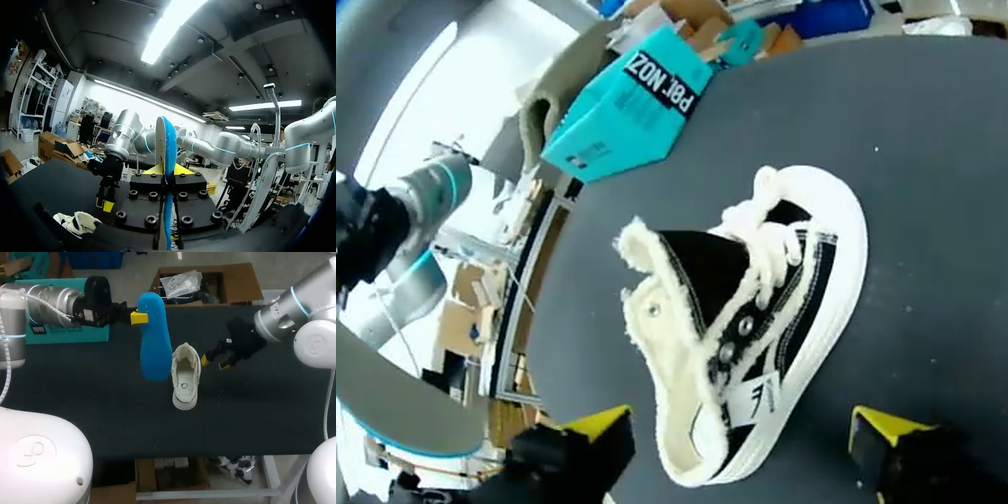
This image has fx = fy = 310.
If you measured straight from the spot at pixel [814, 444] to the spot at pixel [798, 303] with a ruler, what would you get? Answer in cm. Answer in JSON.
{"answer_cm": 10.3}
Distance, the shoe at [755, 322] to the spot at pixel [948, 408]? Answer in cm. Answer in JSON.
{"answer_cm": 13.5}
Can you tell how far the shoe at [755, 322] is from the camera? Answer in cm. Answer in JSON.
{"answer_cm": 16.2}
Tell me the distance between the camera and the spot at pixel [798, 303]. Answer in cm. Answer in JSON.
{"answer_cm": 17.1}
